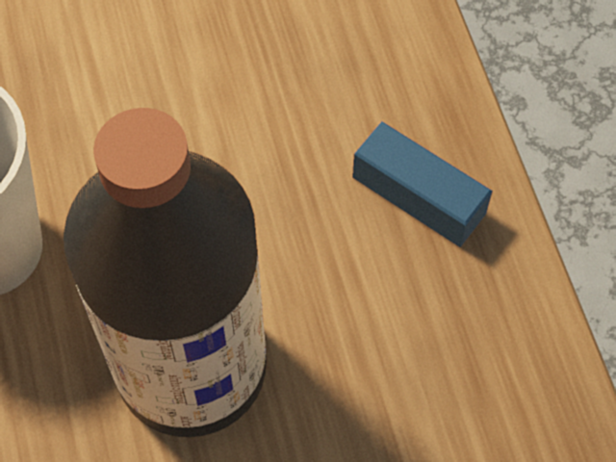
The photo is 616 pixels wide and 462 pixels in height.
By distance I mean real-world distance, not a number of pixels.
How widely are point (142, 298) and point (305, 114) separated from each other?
22.7 cm

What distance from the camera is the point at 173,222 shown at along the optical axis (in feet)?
1.369

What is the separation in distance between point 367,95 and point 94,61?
143 mm

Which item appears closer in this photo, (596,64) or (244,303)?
(244,303)

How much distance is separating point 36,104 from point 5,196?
5.44 inches

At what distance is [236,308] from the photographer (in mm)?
461

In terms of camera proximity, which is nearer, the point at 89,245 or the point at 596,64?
the point at 89,245

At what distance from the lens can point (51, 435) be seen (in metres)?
0.561

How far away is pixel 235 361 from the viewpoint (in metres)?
0.503

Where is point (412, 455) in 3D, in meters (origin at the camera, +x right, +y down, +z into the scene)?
(0.047, 0.100, 0.557)

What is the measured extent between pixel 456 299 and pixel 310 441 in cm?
9.8

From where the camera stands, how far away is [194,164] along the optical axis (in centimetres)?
43.2

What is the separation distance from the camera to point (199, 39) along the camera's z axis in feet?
2.156

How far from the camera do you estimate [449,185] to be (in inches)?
23.19

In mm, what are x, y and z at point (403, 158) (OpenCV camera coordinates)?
(46, -35, 595)

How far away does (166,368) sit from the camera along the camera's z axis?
481 millimetres

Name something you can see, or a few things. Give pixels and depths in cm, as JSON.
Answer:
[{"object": "bottle", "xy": [169, 276], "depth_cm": 42.8}]
